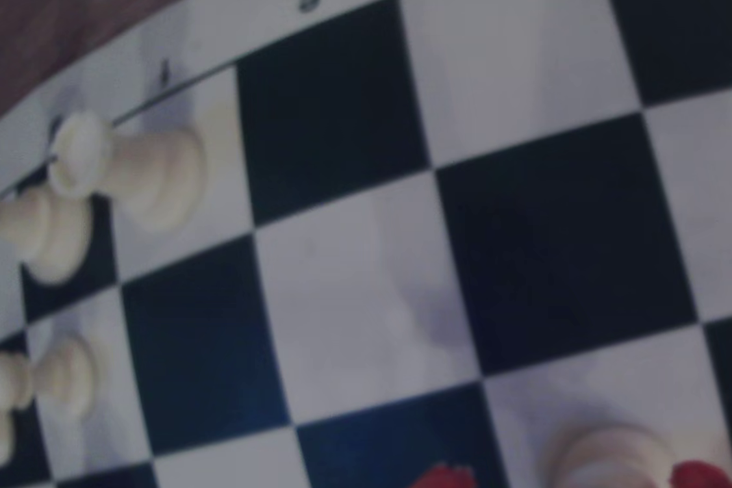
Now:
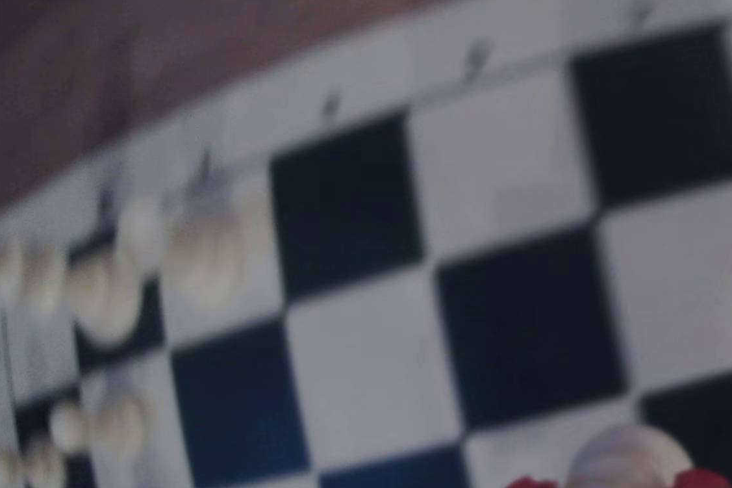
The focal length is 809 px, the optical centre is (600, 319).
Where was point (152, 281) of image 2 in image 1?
[103, 206]
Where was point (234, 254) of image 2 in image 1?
[194, 171]
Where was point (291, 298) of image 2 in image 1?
[261, 217]
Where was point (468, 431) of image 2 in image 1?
[485, 370]
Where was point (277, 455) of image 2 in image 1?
[249, 406]
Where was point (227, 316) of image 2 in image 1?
[187, 241]
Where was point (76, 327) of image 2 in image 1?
[23, 269]
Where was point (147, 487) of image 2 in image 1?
[98, 446]
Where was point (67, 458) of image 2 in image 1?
[14, 416]
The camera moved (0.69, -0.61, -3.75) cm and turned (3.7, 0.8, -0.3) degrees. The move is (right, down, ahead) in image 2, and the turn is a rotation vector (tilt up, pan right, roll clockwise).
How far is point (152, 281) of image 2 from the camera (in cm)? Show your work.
In image 1: (103, 206)
Lens distortion: too large to triangulate
Estimated depth ≈ 17.6 cm
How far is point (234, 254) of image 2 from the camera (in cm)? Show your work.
In image 1: (194, 171)
Lens distortion: too large to triangulate
Estimated depth ≈ 17.0 cm
